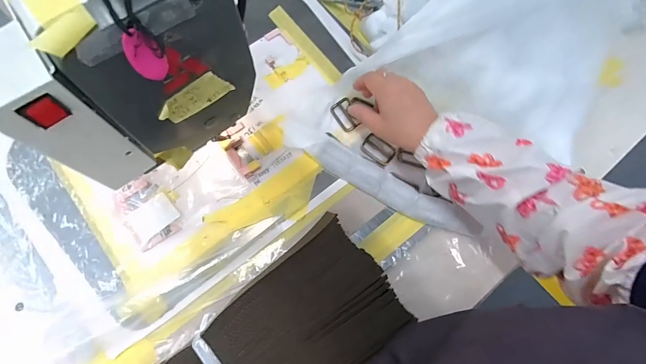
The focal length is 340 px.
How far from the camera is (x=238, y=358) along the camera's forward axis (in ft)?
1.081

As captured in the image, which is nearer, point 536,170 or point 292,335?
point 536,170

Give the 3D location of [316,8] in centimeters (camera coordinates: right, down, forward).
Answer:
(-1.1, -26.1, 50.8)

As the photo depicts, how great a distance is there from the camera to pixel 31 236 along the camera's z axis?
393 mm

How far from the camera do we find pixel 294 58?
477mm

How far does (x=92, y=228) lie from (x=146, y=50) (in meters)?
0.294

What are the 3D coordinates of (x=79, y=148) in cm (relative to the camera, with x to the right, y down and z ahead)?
(-16.6, -2.3, 22.9)

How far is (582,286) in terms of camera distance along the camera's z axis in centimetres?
28.2

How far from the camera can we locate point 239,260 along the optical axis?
0.390m

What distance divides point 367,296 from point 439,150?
168mm

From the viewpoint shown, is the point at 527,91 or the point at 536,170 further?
the point at 527,91

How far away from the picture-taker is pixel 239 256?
1.283ft

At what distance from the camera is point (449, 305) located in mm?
386

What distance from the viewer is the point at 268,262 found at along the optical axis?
0.390m

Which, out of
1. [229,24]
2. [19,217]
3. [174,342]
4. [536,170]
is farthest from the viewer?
[19,217]

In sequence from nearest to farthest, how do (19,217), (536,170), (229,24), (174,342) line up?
(229,24)
(536,170)
(174,342)
(19,217)

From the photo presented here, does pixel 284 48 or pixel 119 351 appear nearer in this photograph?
pixel 119 351

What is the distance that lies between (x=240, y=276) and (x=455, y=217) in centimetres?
26.1

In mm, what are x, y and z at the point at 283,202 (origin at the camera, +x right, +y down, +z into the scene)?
(-49, 25, 413)

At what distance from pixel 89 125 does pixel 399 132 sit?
273 mm

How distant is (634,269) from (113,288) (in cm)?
47.6

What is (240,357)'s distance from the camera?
0.330 metres

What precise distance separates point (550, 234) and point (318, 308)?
0.761 feet
